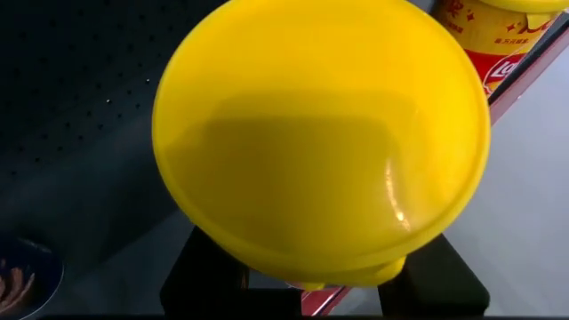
How much distance separates the camera from the point at (536, 56)? Round it. Somewhere near 43 cm.
please estimate depth for the point at (152, 188)
Round it. It's roughly 32 cm from the lens.
What is the distance between the camera and the point at (52, 273)? Round it. 26 cm.
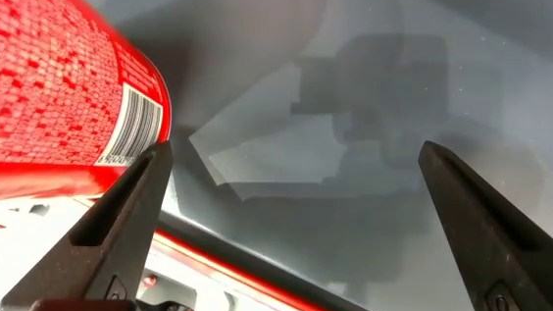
How much distance separates the camera from the point at (97, 86)? Round it. Somewhere near 9 cm.
please estimate depth for the point at (202, 202)
Round it. It's roughly 14 cm from the lens.
What is the distance between the camera and the point at (23, 121)? Round it. 7 cm.
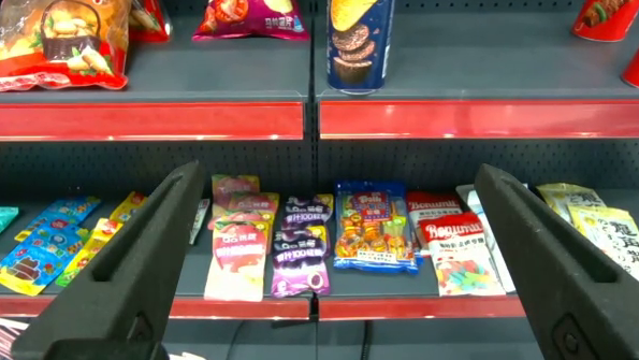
How much distance separates the camera from the point at (494, 267)? Round it. Somewhere near 67 cm.
please estimate depth for the point at (351, 38)
Round it. It's roughly 35 cm from the lens.
What is the distance between the camera and the point at (80, 349)? Round it. 6 cm.
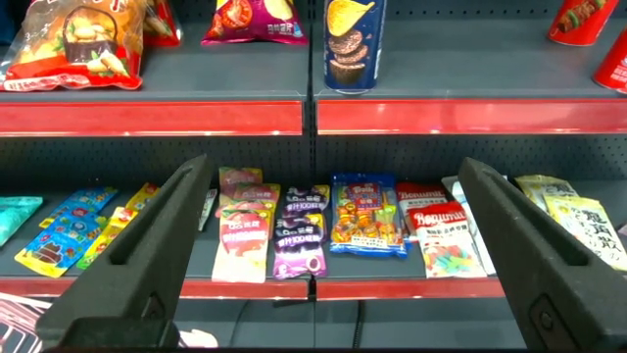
How much distance separates the camera from the point at (385, 121)? Round it. Somewhere near 37 cm.
please estimate depth for the point at (154, 164)
Round it. It's roughly 80 cm from the lens.
What is the distance between the camera and the point at (354, 262)? Round it. 67 cm.
